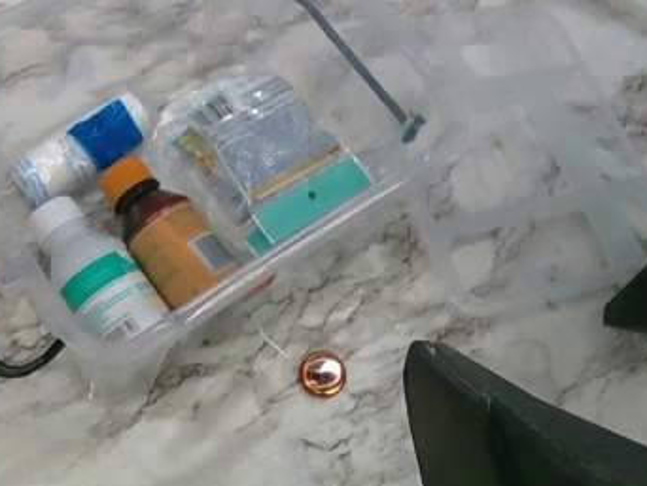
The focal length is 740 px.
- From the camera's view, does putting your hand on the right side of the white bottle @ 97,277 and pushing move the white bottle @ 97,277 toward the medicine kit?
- No
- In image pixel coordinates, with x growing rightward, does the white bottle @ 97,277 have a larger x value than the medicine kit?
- No
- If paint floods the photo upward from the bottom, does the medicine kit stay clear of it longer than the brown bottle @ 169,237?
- Yes
